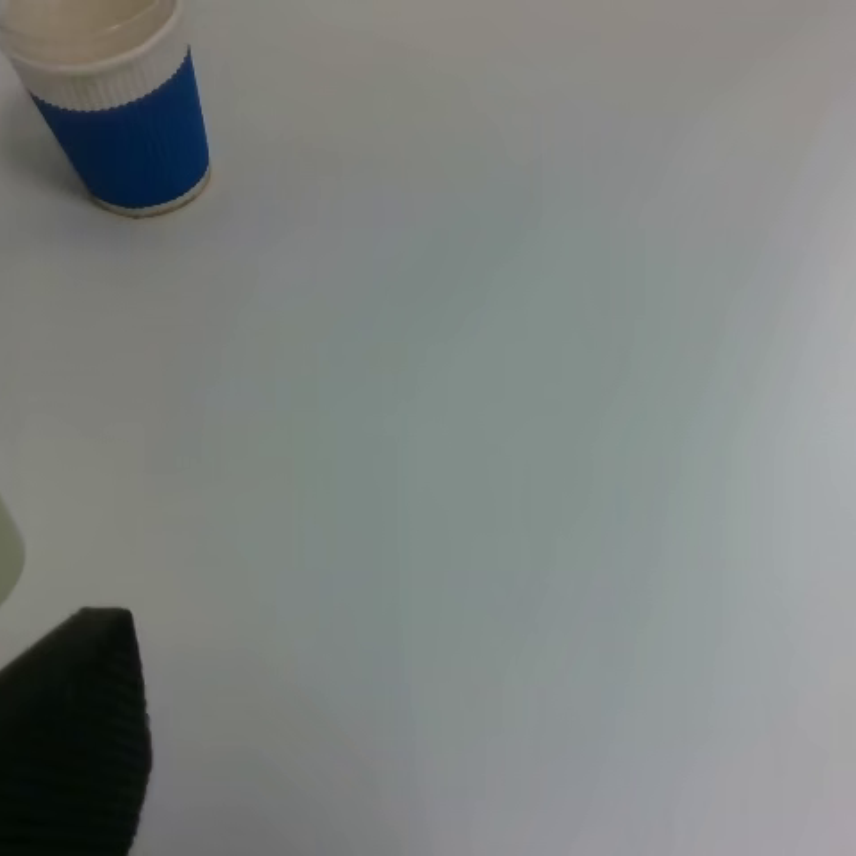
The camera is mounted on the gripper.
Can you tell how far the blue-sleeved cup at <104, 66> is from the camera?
41.1 centimeters

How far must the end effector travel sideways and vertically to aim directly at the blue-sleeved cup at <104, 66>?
left 14.7 centimeters; up 4.6 centimeters

